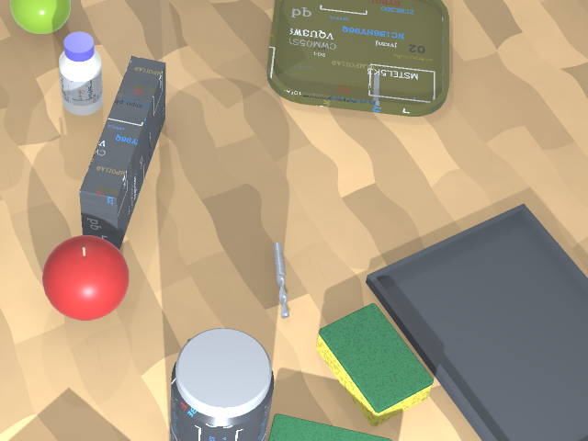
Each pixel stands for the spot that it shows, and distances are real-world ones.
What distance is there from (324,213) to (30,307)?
30.8 centimetres

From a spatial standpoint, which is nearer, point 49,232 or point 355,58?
point 49,232

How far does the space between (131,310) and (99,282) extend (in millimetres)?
70

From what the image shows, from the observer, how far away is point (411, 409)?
1.139m

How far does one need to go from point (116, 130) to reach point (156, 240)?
0.116 m

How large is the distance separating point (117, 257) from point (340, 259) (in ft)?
0.752

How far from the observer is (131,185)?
47.57 inches

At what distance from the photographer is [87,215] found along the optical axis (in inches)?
46.26

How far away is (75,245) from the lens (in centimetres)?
112.8

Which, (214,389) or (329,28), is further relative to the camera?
(329,28)

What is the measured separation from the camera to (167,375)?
3.733 feet

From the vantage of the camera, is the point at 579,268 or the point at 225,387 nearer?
the point at 225,387

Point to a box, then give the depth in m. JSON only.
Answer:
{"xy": [124, 152], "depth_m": 1.180}

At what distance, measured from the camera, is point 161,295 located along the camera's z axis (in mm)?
1189

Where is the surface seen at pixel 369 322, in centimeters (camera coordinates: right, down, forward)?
(7.0, 9.5, 115.3)

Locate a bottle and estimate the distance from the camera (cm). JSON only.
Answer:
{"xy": [81, 74], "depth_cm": 126.8}

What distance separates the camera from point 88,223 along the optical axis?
1.185 m

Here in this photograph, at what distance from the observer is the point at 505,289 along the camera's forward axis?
4.022ft

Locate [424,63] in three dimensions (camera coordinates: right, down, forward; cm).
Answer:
(14.7, -17.6, 140.4)
